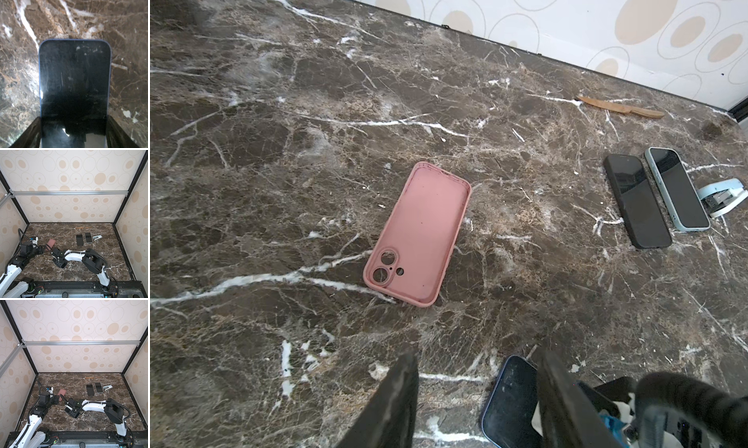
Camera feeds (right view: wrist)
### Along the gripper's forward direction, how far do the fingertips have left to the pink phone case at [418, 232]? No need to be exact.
Roughly 19 centimeters ahead of the tips.

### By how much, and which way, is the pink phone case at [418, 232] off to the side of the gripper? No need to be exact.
6 centimeters left, roughly.

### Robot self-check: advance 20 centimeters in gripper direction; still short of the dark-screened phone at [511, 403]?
no

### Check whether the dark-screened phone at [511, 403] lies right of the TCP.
yes

